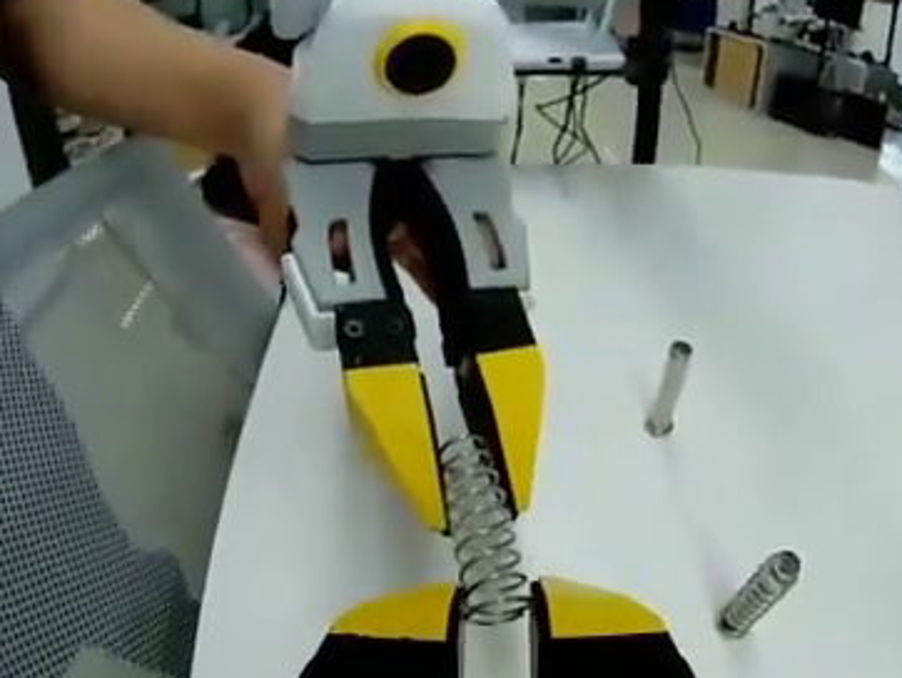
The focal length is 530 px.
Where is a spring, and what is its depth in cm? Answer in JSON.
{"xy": [494, 587], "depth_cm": 12.0}
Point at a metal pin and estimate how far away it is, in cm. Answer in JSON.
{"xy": [661, 420], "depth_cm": 27.5}
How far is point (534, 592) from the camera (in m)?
0.11
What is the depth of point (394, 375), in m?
0.14
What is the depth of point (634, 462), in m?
0.27
